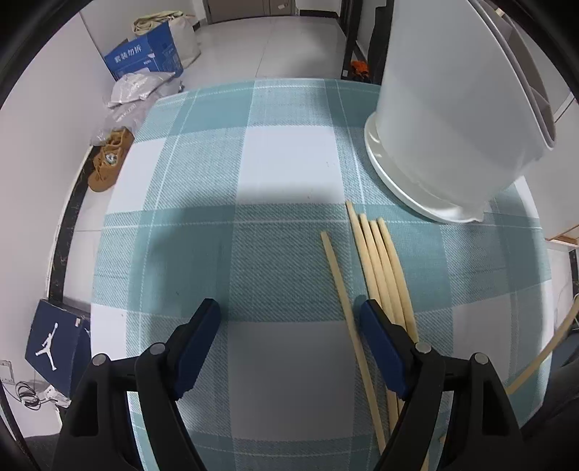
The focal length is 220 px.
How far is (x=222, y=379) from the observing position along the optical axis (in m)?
0.108

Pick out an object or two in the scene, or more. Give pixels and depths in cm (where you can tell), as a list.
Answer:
- blue carton [145,54]
- white utensil holder [452,109]: 6.1 cm
- teal checked tablecloth [253,163]: 15.0 cm
- navy shoebox [54,348]

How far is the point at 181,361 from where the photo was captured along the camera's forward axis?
0.066 meters

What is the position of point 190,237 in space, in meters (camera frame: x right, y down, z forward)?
(-0.063, -0.007, 0.133)

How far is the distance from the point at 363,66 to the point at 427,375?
3.635ft

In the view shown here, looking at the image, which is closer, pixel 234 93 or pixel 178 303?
pixel 178 303

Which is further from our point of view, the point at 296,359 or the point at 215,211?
the point at 215,211

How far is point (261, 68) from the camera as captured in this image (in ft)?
2.740

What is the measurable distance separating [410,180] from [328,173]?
57mm

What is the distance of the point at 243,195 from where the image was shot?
142 mm

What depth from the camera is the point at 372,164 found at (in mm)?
141

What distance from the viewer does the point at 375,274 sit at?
124 mm

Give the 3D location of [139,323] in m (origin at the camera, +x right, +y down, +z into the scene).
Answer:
(-0.097, 0.049, 0.115)

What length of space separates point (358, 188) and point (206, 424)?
0.183 metres

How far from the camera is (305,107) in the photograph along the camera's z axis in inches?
6.68

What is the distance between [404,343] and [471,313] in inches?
3.63

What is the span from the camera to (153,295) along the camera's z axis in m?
0.121
